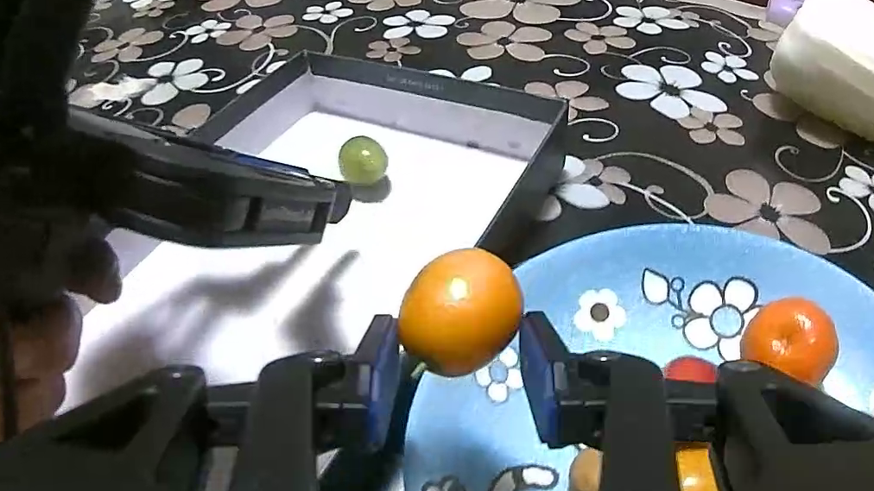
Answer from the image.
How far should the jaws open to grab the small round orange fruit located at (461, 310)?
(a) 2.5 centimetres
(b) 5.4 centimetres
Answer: (a) 2.5 centimetres
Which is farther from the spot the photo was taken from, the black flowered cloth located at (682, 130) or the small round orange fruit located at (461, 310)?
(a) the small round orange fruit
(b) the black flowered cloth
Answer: (b) the black flowered cloth
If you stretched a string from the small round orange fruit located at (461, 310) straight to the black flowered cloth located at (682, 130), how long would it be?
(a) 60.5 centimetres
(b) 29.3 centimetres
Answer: (b) 29.3 centimetres
